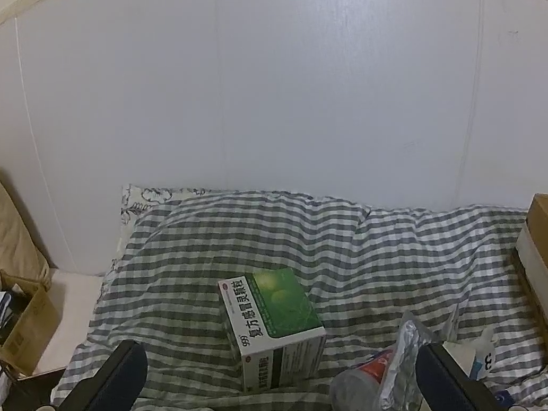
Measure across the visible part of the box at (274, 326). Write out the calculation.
Physical span ≈ 7.6 cm
Edges: (230, 339), (316, 315)
Apparent span = √((316 − 230)² + (339 − 315)²) = 89 px
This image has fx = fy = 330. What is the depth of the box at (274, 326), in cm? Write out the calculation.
Distance = focal length × physical span ÷ apparent span = 330 × 7.6 ÷ 89 = 28.2 cm
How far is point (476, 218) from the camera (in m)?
0.43
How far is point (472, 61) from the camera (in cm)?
36.0
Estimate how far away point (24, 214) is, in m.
0.56
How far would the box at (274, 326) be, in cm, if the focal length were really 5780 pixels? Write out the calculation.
Distance = focal length × physical span ÷ apparent span = 5780 × 7.6 ÷ 89 = 493.6 cm
